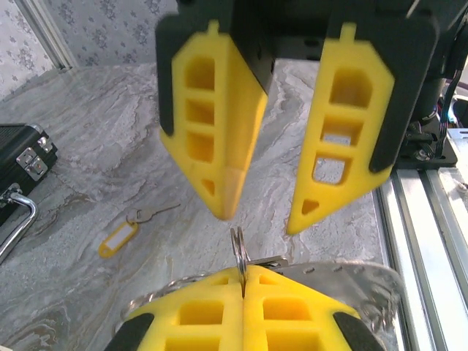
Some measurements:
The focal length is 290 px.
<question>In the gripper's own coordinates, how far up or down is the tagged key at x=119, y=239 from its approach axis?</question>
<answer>Down by 4.8 inches</answer>
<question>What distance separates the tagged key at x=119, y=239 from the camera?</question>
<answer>12.1 inches</answer>
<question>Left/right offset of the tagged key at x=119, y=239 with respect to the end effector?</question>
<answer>Left by 5.1 inches</answer>
